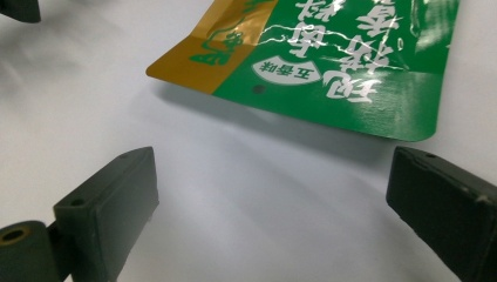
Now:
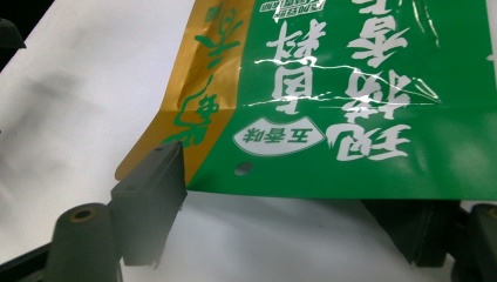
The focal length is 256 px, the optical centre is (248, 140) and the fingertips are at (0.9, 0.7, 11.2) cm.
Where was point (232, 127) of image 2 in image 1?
[252, 58]
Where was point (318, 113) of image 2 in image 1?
[321, 60]
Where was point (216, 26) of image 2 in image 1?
out of view
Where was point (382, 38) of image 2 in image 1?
[382, 19]
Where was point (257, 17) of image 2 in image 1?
out of view
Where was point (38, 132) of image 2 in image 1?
[58, 35]
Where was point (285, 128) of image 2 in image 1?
[293, 66]
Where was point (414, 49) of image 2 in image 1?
[401, 32]
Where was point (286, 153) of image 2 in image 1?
[291, 84]
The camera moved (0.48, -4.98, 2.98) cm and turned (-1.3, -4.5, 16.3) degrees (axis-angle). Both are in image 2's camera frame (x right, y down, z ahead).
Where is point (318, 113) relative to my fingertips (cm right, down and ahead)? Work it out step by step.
Match in image 1: (321, 60)
Lens distortion: small
With the camera's turn undone = (321, 60) rotated by (1.3, 4.5, -16.3) degrees = (316, 31)
Disparity in y = 31 - 113 = -82 px
Pixels from centre = 31 - 140 = -109 px
Depth = (focal length × move down - pixels from centre × move ahead) / disparity = (256 × (-4.98) - (-109) × 2.98) / (-82) = (-1274.88 - (-324.82)) / (-82) = -950.06 / (-82) = 11.6 cm
Right of the camera = (x - centre x) × depth / focal length = (318 - 248) × 11.6 / 256 = 3.2 cm
Down from the camera = (y - centre y) × depth / focal length = (113 - 140) × 11.6 / 256 = -1.2 cm
Offset = (right, down, depth) - fingertips = (3.2, -1.2, 11.6) - (0.9, 0.7, 11.2) = (2.3, -1.9, 0.4) cm
Between the fingers? maybe
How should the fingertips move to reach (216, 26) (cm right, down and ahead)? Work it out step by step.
Match in image 1: out of view, so can't triangulate
Depth ≈ 16.2 cm
Right of the camera = (x - centre x) × depth / focal length = (216 - 248) × 16.2 / 256 = -2.0 cm
Down from the camera = (y - centre y) × depth / focal length = (26 - 140) × 16.2 / 256 = -7.2 cm
Offset = (right, down, depth) - fingertips = (-2.0, -7.2, 16.2) - (0.9, 0.7, 11.2) = (-2.9, -7.9, 5.0) cm
Between the fingers? no
